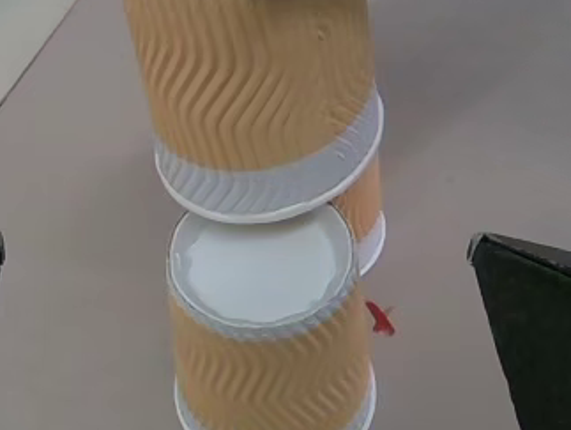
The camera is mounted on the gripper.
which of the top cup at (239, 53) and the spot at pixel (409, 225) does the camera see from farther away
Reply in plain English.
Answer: As for the top cup at (239, 53) and the spot at pixel (409, 225), the farther away is the spot at pixel (409, 225).
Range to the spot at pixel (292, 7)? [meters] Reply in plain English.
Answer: Seen from the camera, the spot at pixel (292, 7) lies at a depth of 0.16 meters.
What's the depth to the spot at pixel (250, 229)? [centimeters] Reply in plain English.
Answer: The spot at pixel (250, 229) is at a depth of 20 centimeters.
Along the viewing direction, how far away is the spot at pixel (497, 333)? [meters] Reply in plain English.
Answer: In this image, the depth of the spot at pixel (497, 333) is roughly 0.10 meters.
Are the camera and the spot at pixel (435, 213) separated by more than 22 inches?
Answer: no
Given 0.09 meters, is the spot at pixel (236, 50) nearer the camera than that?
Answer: no
